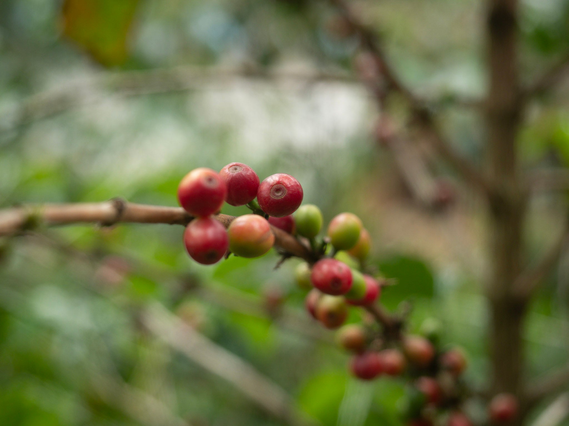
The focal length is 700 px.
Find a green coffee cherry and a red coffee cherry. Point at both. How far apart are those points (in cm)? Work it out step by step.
Green coffee cherry: at (344, 230), depth ≈ 23.4 cm
Red coffee cherry: at (202, 192), depth ≈ 18.8 cm
Gap across the image ≈ 4.4 cm
Depth gap = 23.4 - 18.8 = 4.6 cm
Distance = sqrt(gap across the image^2 + depth gap^2) = sqrt(4.4^2 + 4.6^2) = 6.4 cm
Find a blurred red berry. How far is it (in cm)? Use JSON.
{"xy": [239, 183], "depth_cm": 20.9}
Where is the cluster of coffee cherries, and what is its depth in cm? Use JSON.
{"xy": [235, 193], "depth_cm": 21.0}
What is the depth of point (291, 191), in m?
0.204
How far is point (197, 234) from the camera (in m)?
0.190
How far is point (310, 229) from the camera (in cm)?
22.8
